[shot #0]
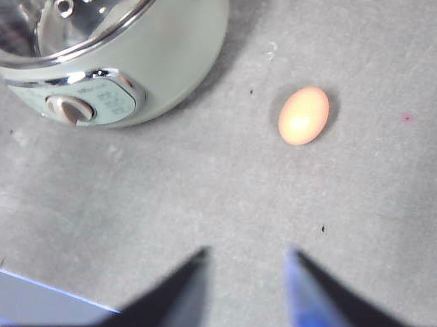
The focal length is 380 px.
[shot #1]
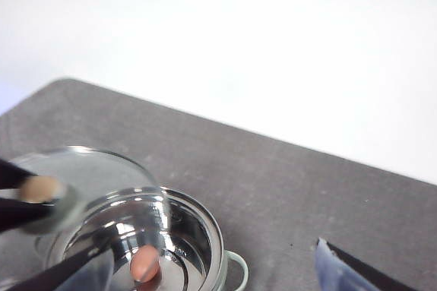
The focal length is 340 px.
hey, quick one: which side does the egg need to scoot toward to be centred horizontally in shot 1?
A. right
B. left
A

